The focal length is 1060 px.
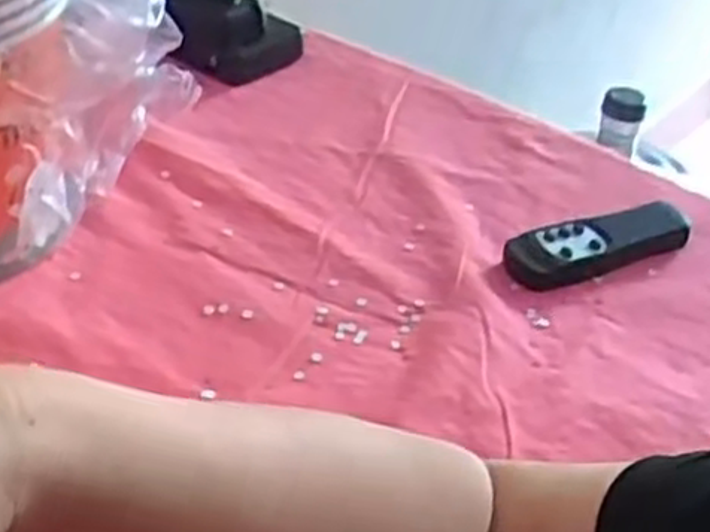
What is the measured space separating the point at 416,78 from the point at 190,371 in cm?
33.7

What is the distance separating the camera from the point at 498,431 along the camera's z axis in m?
0.467

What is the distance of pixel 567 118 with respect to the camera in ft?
6.861

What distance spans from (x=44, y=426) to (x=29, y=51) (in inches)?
12.01

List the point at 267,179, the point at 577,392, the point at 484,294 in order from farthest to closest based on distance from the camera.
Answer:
the point at 267,179
the point at 484,294
the point at 577,392

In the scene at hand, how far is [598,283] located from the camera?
22.86 inches

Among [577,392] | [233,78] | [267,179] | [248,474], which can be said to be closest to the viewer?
[248,474]

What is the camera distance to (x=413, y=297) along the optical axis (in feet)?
1.844

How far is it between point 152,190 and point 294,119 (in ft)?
0.398

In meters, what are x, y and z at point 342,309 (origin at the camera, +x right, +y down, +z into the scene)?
(-0.006, 0.022, 0.546)

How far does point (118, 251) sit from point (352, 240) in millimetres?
129

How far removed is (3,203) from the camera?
1.718ft

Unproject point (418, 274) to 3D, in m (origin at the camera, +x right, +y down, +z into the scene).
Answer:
(0.035, 0.005, 0.578)

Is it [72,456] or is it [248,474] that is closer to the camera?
[72,456]

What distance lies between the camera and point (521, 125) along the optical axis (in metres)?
0.715

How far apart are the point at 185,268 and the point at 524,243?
185 millimetres

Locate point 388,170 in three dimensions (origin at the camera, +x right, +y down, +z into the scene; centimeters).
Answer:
(2.1, -5.9, 65.7)

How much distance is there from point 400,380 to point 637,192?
0.843 feet

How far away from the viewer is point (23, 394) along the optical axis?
8.61 inches

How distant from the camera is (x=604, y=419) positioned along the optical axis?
0.482 meters

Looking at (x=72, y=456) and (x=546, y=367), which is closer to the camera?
(x=72, y=456)

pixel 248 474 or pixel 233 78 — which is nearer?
pixel 248 474

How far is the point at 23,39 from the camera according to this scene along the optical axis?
47.6 centimetres
